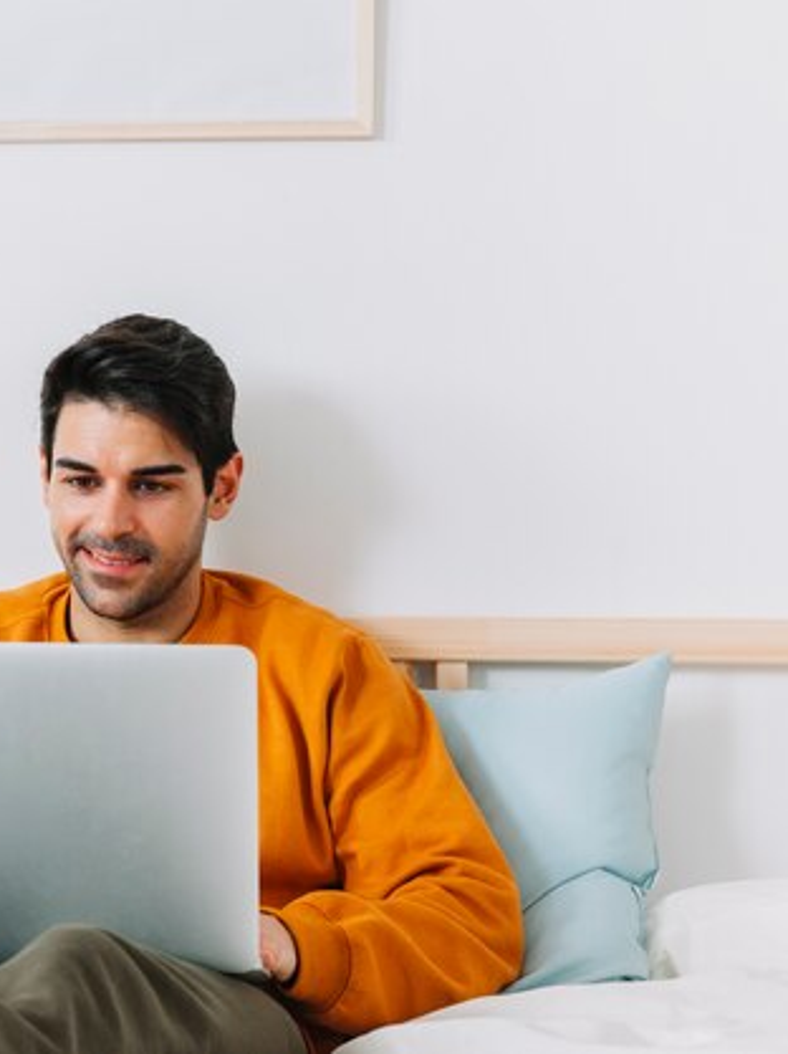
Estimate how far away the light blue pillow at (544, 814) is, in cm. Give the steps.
Edge pixels: (550, 675), (550, 986)
True size ≈ 29.4 cm
Size in the image = 986 - 675 = 311 px
Focal length ≈ 1840 px
Depth = focal length * true size / size in the image = 1840 * 29.4 / 311 = 173.9 cm
